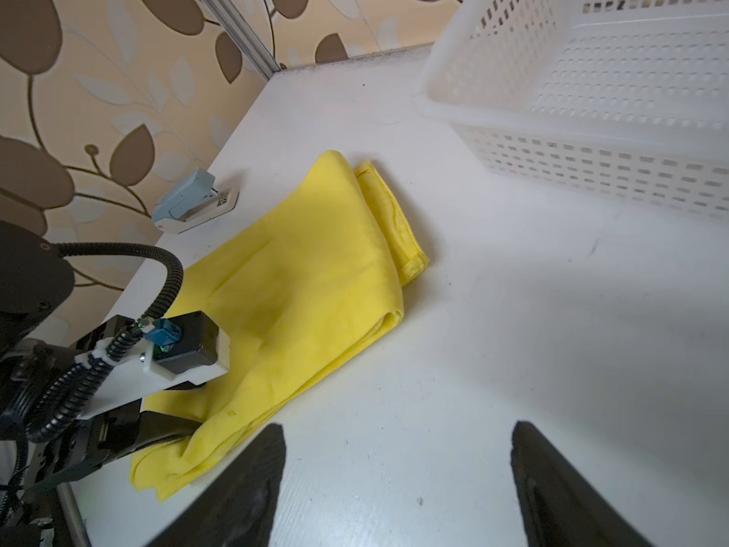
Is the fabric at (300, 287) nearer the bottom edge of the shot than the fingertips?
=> no
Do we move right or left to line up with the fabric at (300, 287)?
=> left
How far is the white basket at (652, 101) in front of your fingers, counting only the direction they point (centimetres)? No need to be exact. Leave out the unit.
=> 24
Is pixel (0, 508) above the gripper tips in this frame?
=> no
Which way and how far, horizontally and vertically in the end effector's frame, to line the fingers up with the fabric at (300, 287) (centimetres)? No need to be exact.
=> 10 left, 8 down
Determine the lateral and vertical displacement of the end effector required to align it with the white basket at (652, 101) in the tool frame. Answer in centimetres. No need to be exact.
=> 23 right, 9 up
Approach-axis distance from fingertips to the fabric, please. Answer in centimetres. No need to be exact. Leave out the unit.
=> 24
